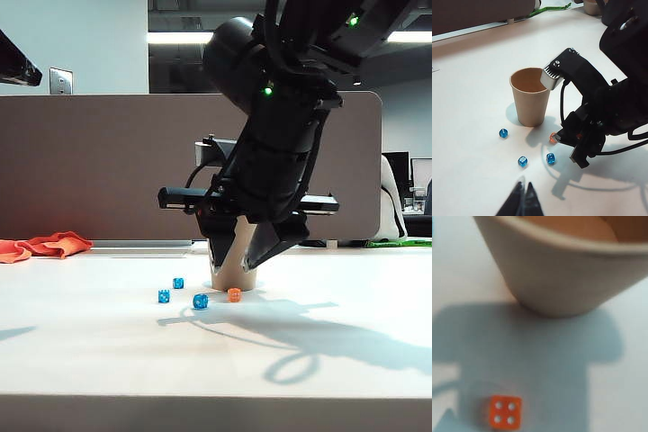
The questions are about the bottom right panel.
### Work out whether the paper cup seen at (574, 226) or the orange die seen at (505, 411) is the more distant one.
the paper cup

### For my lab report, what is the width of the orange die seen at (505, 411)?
1.2 cm

